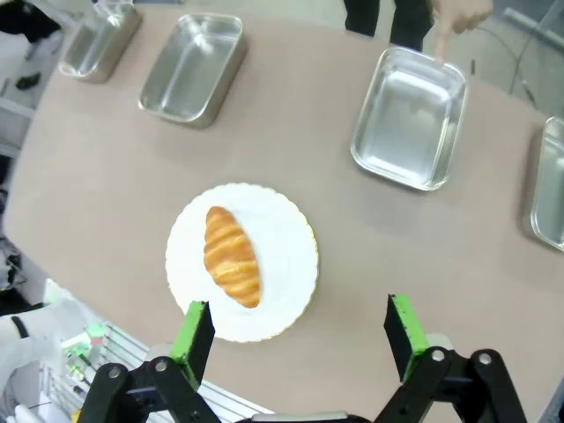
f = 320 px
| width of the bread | 6.7 centimetres |
